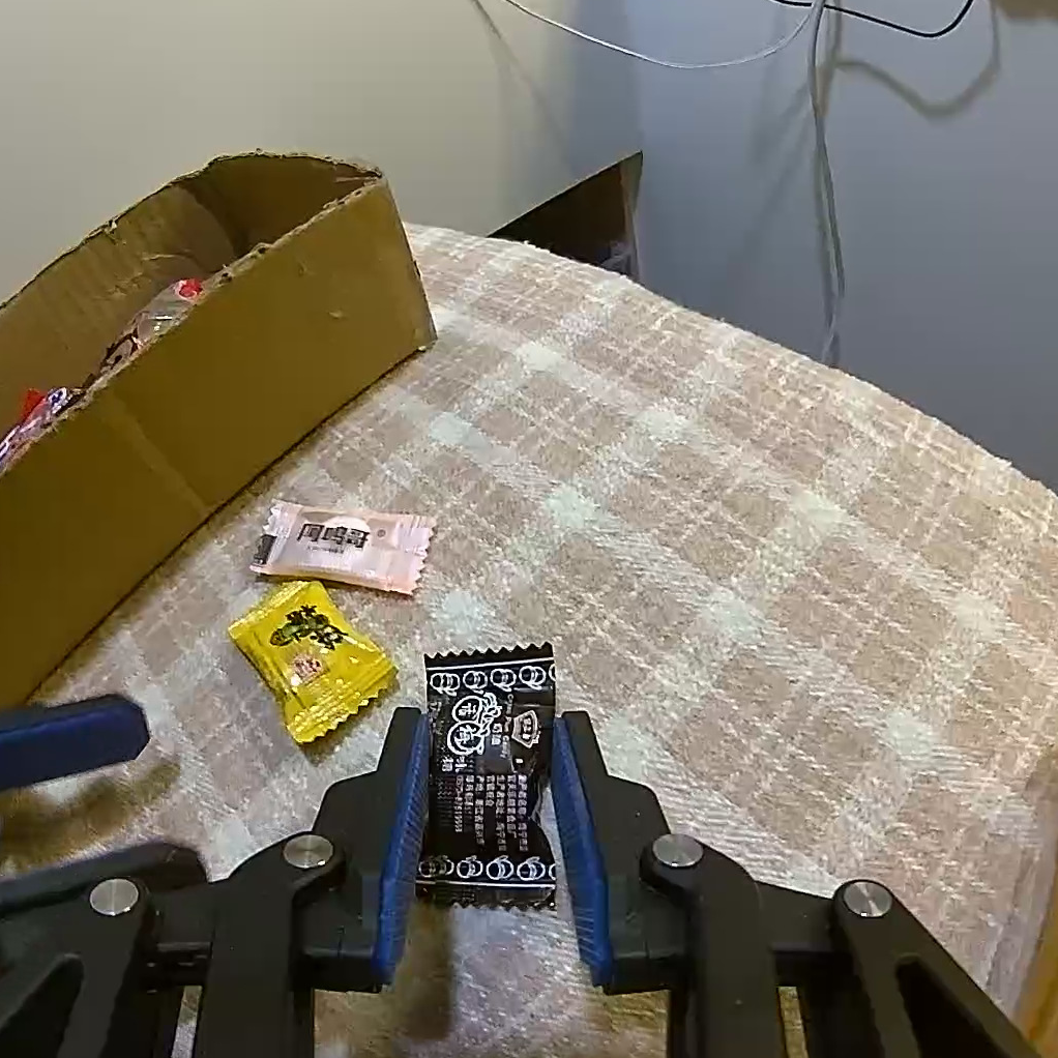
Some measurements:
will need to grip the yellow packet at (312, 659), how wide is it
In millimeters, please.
24mm
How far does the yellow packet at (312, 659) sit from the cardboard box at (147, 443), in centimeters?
7.5cm
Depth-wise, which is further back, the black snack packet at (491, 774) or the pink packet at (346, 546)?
The pink packet
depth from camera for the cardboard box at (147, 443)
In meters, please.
0.152m
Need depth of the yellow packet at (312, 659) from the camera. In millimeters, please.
141mm
